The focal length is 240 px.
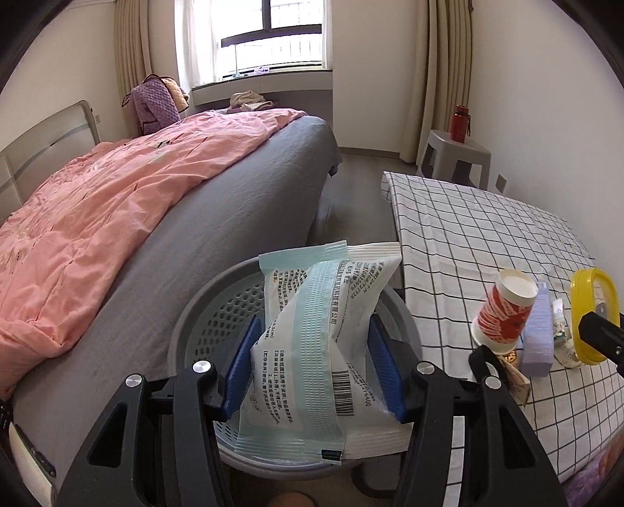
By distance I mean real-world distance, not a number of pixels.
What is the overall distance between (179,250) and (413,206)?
0.41 m

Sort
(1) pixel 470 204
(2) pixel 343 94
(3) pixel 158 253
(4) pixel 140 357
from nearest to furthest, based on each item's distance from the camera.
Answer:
(4) pixel 140 357 → (3) pixel 158 253 → (1) pixel 470 204 → (2) pixel 343 94

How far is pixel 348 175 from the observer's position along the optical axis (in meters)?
1.60

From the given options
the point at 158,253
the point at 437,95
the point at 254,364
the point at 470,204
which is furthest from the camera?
the point at 437,95

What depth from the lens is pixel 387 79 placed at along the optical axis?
135.4cm

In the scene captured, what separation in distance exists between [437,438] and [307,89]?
90.15 inches

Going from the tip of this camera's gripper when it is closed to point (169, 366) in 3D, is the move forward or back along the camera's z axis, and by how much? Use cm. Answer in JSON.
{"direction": "forward", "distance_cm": 6.6}

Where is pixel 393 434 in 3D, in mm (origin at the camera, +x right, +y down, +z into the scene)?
(31, 64, 72)

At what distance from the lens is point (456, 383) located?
0.07 m

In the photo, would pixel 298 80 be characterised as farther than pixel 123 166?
Yes

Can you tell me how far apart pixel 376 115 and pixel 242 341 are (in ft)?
6.66

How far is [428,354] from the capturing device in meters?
0.22

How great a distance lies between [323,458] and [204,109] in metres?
2.72

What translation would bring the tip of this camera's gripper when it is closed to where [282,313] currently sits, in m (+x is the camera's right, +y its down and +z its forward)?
(-0.012, -0.016, -0.035)

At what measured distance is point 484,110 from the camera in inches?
40.32

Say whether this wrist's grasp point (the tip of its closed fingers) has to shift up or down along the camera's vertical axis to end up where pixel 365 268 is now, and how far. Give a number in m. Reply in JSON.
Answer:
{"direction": "up", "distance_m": 0.034}

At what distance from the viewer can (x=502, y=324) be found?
0.19m

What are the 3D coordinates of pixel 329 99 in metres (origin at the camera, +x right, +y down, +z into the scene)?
(0.155, -1.520, 1.806)

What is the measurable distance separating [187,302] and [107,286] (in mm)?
128

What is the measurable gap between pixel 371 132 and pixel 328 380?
2.06 m

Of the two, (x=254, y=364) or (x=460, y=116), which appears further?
(x=460, y=116)

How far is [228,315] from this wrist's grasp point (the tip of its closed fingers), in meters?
0.22

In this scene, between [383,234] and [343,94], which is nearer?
[383,234]

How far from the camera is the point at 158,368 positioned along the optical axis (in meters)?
0.20

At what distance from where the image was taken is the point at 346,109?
1.63m

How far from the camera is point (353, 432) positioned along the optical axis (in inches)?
2.91

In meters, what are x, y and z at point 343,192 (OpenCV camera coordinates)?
(0.191, -0.455, 1.420)
